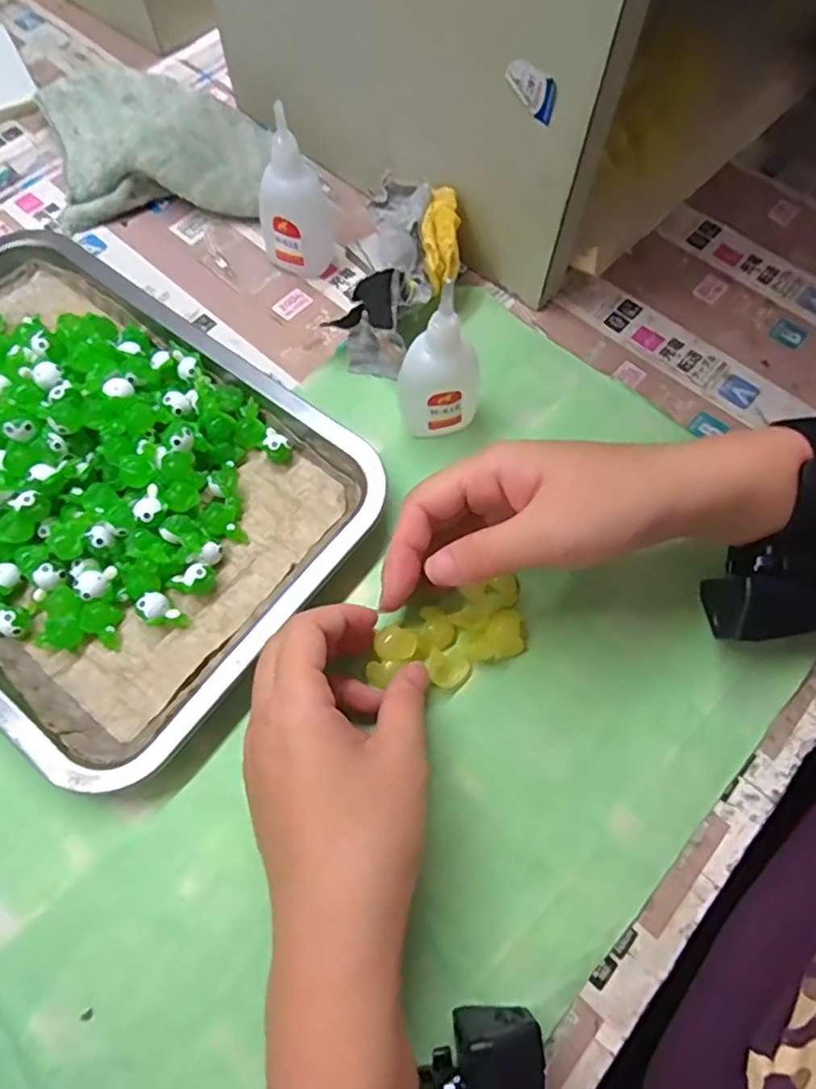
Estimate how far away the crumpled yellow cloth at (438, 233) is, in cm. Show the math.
Endpoints: (439, 187), (439, 293)
Actual size ≈ 6.1 cm
Size in pixels = 293 - 187 = 106 px
Focal length ≈ 610 px
Distance from the camera = focal length × actual size / size in pixels = 610 × 6.1 / 106 = 35.1 cm
